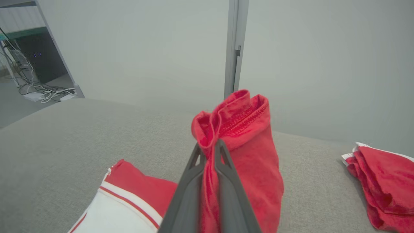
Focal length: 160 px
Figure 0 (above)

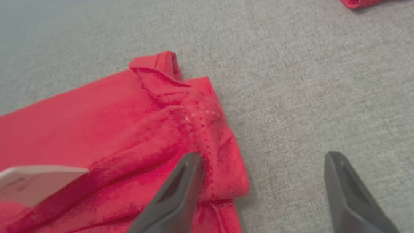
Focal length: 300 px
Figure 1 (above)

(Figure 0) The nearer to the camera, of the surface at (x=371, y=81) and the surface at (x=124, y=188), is the surface at (x=124, y=188).
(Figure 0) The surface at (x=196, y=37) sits 0.599 m from the camera.
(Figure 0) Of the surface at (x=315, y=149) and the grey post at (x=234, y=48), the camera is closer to the surface at (x=315, y=149).
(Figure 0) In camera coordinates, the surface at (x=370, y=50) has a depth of 0.424 m.
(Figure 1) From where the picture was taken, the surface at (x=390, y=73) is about 0.128 m away.
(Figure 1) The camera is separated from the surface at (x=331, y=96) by 0.130 m.
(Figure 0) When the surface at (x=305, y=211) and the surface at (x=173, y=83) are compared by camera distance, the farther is the surface at (x=173, y=83).
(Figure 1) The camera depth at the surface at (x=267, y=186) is 0.114 m.
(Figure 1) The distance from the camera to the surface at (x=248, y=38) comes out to 0.176 m.
